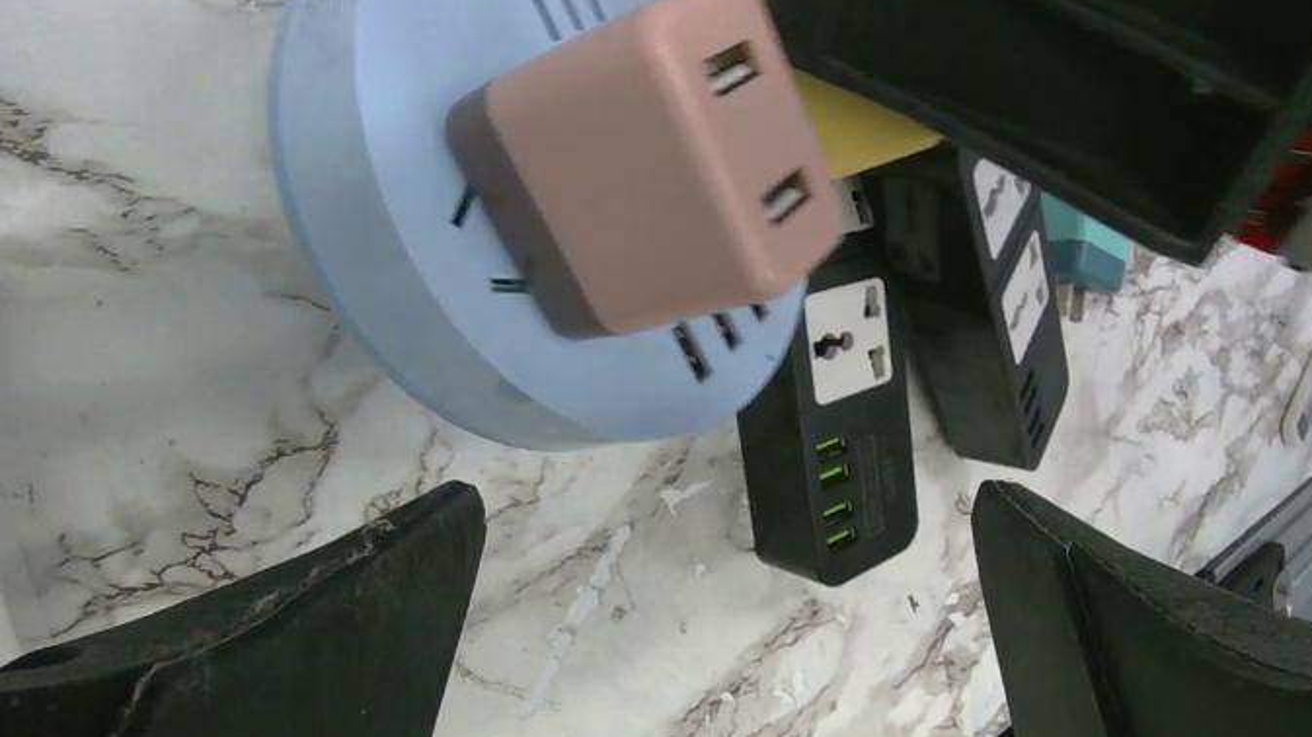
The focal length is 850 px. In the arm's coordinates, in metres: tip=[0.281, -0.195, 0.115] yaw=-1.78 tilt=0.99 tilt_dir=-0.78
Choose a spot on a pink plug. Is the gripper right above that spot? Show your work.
Pink plug: pixel (650, 153)
Going straight down, the gripper lands at: (502, 439)
Offset right in the picture ≈ -0.032 m, ignoring height (the point only appears right of the landing spot because of the viewpoint)
Offset up in the picture ≈ 0.054 m
Picture right, in the arm's axes = (cos(yaw), sin(yaw)) = (cos(-1.78), sin(-1.78)) = (-0.208, -0.978)
Picture up, in the arm's axes = (-sin(yaw), cos(yaw)) = (0.978, -0.208)
Move = offset right * picture right + offset up * picture up = -0.032 * (-0.208, -0.978) + 0.054 * (0.978, -0.208) = (0.059, 0.020) m
Target = tip + move = (0.281, -0.195) + (0.059, 0.020) = (0.340, -0.175) m
Distance to move = sqrt(0.059^2 + 0.020^2) = 0.062 m
Lined up (within 0.02 m)? 0.062 >= 0.02, so no
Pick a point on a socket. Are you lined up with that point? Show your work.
Socket: pixel (386, 211)
Going straight down, the gripper lands at: (502, 439)
Offset right in the picture ≈ -0.054 m
Offset up in the picture ≈ 0.047 m
Picture right, in the arm's axes = (cos(yaw), sin(yaw)) = (cos(-1.78), sin(-1.78)) = (-0.208, -0.978)
Picture up, in the arm's axes = (-sin(yaw), cos(yaw)) = (0.978, -0.208)
Move = offset right * picture right + offset up * picture up = -0.054 * (-0.208, -0.978) + 0.047 * (0.978, -0.208) = (0.057, 0.043) m
Target = tip + move = (0.281, -0.195) + (0.057, 0.043) = (0.338, -0.152) m
Distance to move = sqrt(0.057^2 + 0.043^2) = 0.071 m
Lined up (within 0.02 m)? 0.071 >= 0.02, so no
